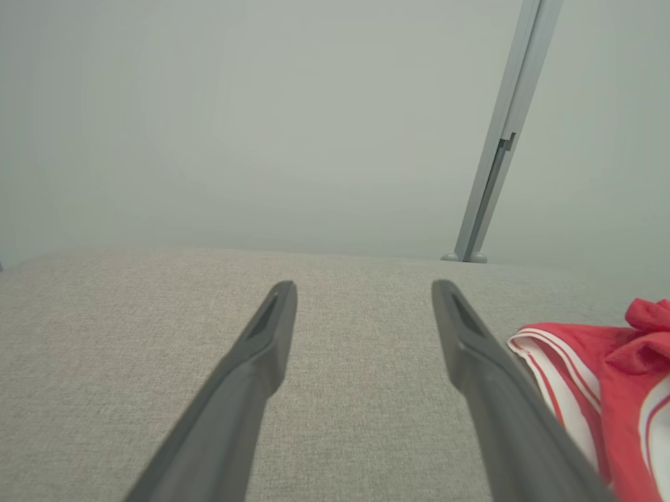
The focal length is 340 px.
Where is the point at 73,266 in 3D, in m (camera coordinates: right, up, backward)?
(-0.272, -0.017, -0.378)

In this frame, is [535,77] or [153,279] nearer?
[153,279]

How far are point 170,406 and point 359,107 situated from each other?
0.551 metres

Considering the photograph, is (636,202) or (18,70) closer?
(18,70)

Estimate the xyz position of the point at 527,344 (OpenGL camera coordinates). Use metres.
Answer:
(0.160, -0.078, -0.267)

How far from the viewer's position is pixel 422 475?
7.07 inches

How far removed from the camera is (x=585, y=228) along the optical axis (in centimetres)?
72.9

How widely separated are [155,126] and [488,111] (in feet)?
1.947

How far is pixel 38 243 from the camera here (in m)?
0.727

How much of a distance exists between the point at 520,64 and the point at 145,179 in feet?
2.336

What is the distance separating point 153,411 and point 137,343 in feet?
0.232

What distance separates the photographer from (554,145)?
2.122 feet

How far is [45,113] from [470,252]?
0.845 meters

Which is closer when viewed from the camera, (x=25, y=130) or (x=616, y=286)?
(x=616, y=286)

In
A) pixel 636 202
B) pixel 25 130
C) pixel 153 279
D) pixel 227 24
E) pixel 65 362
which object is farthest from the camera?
pixel 636 202

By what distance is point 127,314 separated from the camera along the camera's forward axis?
29.8 centimetres

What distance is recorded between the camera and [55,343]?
26.5 centimetres

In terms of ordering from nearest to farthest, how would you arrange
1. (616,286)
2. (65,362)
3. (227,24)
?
(65,362) → (616,286) → (227,24)

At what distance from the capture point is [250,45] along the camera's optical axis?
1.880 ft

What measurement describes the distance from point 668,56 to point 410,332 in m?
0.756

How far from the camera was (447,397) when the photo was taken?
8.88 inches

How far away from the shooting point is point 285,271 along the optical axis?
38.0cm

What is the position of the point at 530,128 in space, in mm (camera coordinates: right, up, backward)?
(379, 239, -635)
